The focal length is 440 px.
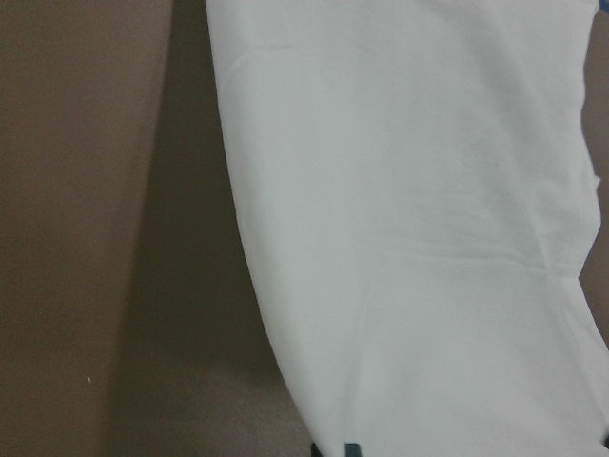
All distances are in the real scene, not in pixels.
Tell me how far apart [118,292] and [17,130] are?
91 mm

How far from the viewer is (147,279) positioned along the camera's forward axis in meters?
0.24

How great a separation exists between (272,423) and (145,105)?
0.20 meters

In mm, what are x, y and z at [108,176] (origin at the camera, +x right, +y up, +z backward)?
(-101, 28, -226)

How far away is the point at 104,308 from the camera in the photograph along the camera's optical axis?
22.6 cm

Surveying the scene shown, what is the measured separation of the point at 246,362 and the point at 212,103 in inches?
5.96

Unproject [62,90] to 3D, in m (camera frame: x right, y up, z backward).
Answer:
(-0.118, 0.068, -0.215)

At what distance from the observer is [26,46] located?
8.14 inches

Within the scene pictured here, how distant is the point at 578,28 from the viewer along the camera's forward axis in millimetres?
377

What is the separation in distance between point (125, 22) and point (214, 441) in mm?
233

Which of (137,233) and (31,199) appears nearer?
(31,199)

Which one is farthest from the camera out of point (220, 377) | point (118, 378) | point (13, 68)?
point (220, 377)

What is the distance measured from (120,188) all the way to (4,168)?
0.05m

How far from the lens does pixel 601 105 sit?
38.4 centimetres

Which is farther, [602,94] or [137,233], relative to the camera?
[602,94]

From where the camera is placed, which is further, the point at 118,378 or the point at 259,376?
the point at 259,376

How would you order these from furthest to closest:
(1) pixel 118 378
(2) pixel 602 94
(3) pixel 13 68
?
1. (2) pixel 602 94
2. (1) pixel 118 378
3. (3) pixel 13 68

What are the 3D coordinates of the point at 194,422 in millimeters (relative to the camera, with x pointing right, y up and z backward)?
(-62, -107, -247)

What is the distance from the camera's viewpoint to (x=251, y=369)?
0.26 meters

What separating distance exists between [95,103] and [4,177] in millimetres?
55

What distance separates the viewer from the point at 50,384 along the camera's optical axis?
21.4cm

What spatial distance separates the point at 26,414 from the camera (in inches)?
8.26

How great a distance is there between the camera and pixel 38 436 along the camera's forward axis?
21.2 cm
